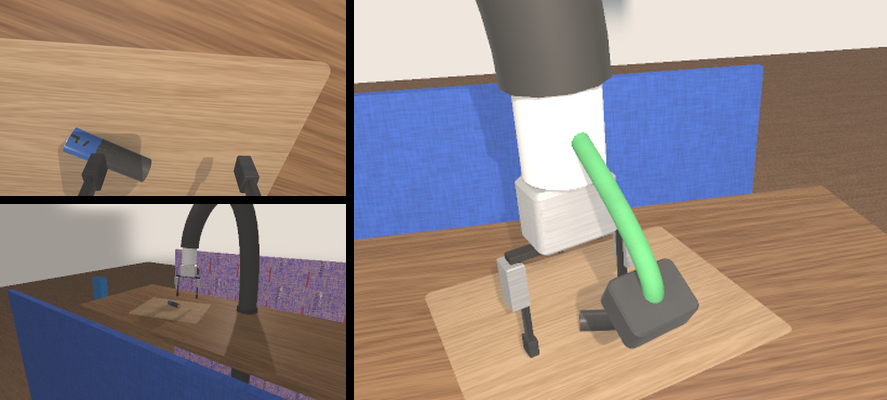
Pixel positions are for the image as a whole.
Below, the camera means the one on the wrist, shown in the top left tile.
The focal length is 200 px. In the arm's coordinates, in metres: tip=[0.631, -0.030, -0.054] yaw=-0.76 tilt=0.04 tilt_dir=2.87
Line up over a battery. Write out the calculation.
Battery: pixel (112, 152)
Spot straight below the gripper: (173, 122)
Gap right in the image ≈ -0.049 m
Gap up in the image ≈ -0.021 m
Image right, in the arm's axes = (cos(yaw), sin(yaw)) = (cos(-0.76), sin(-0.76)) = (0.725, -0.689)
Image up, in the arm's axes = (-sin(yaw), cos(yaw)) = (0.689, 0.725)
Move = gap right * image right + gap up * image up = -0.049 * (0.725, -0.689) + (-0.021) * (0.689, 0.725) = (-0.050, 0.019) m
Goal = tip + move = (0.631, -0.030) + (-0.050, 0.019) = (0.581, -0.011) m
Distance to move = sqrt((-0.050)^2 + 0.019^2) = 0.053 m
Lined up before moving (within 0.02 m)? 0.053 >= 0.02, so no
